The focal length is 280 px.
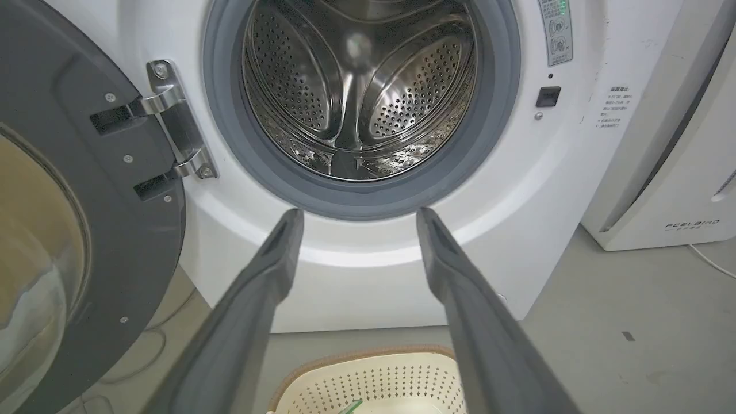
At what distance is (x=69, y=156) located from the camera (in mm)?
233

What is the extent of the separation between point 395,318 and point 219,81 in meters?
0.488

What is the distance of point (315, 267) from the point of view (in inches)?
17.64

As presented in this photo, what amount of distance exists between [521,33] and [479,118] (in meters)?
0.096

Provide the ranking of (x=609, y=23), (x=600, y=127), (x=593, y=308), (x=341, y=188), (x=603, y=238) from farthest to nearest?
(x=603, y=238) > (x=593, y=308) > (x=341, y=188) > (x=600, y=127) > (x=609, y=23)

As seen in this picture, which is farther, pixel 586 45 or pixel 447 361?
pixel 447 361

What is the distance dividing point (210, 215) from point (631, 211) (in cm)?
87.1

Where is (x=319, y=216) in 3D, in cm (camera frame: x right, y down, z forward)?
(-6.7, 2.4, 41.4)

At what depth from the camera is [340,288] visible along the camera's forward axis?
1.591 ft

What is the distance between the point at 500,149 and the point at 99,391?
0.861 m

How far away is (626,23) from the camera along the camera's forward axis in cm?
24.7

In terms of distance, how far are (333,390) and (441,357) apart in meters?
0.183

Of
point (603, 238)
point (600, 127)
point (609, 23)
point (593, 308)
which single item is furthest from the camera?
point (603, 238)

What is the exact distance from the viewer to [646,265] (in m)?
0.682

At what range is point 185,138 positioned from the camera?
0.329 meters

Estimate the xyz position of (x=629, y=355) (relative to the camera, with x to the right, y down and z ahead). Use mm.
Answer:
(520, 306, 525)

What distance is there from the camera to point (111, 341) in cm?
32.0

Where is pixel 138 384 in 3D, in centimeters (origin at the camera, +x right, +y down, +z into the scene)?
(-46.0, 37.5, 54.8)

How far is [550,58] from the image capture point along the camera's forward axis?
28.5 centimetres

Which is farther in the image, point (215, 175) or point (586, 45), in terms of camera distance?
point (215, 175)

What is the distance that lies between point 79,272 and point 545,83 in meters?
0.523

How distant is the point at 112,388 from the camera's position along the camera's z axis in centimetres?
54.3

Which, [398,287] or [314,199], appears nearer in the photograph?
[314,199]
